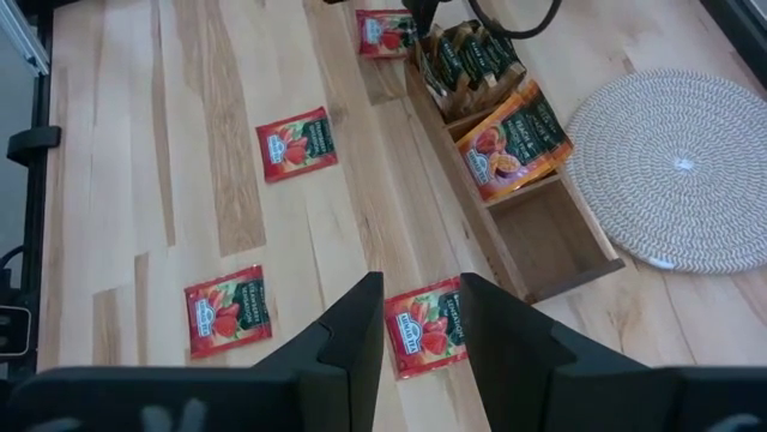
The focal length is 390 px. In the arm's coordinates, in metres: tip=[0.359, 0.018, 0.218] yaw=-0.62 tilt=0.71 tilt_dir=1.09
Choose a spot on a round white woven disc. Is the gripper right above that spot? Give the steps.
Round white woven disc: pixel (666, 163)
Spot straight below the gripper: (427, 334)
Offset right in the image ≈ 0.215 m
Offset up in the image ≈ 0.144 m
Image right, in the arm's axes = (cos(yaw), sin(yaw)) = (cos(-0.62), sin(-0.62)) = (0.814, -0.581)
Image up, in the arm's axes = (-sin(yaw), cos(yaw)) = (0.581, 0.814)
Move = offset right * image right + offset up * image up = 0.215 * (0.814, -0.581) + 0.144 * (0.581, 0.814) = (0.259, -0.008) m
Goal = tip + move = (0.359, 0.018) + (0.259, -0.008) = (0.618, 0.010) m
Length of the move = sqrt(0.259^2 + (-0.008)^2) = 0.259 m
Lined up (within 0.02 m)? 0.259 >= 0.02, so no
